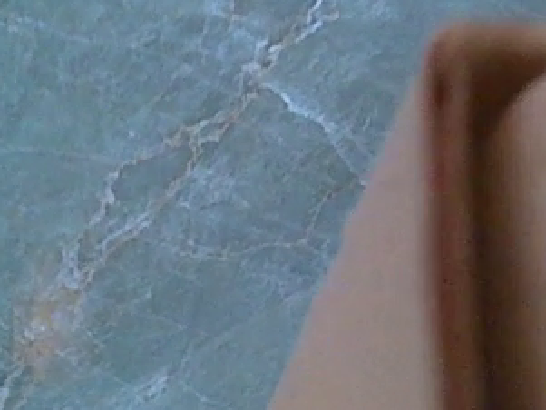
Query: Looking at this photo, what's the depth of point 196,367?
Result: 11.8 centimetres
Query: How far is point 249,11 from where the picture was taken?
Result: 15.2 centimetres
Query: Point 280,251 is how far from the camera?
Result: 12.9 centimetres
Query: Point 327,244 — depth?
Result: 13.0 centimetres
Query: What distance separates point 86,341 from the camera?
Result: 11.8 centimetres
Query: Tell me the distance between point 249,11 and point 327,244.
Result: 5.4 centimetres
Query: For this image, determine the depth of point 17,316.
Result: 11.9 centimetres
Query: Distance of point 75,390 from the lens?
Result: 11.5 centimetres
